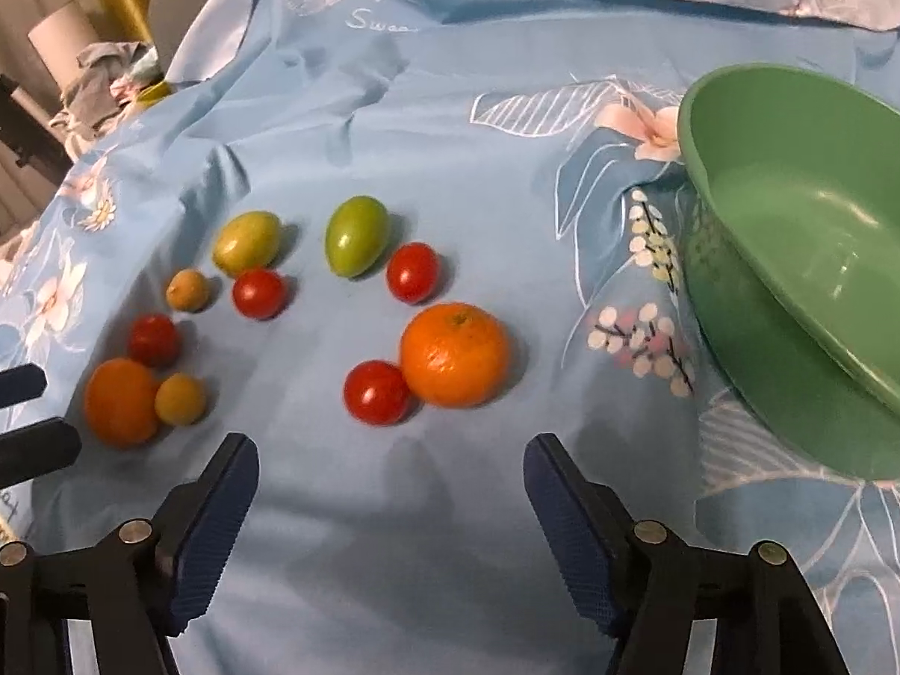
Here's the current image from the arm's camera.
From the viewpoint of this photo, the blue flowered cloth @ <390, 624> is 0.12 m away.
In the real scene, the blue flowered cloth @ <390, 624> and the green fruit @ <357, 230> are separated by 0.18 m, point to point.
